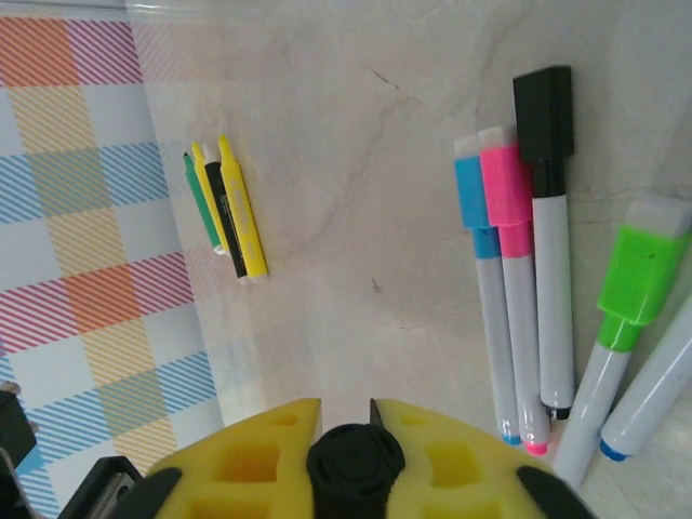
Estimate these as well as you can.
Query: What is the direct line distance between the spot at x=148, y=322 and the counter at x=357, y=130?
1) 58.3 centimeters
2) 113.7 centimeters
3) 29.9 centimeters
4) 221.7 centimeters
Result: 1)
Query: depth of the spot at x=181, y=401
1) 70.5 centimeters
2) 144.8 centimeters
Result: 1)
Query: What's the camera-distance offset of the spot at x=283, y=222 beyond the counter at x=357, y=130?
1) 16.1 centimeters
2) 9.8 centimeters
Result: 2)
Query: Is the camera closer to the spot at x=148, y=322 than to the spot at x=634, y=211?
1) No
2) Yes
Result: 1)
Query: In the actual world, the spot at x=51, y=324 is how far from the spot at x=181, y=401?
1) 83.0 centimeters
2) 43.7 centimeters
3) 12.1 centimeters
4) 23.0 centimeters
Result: 4)
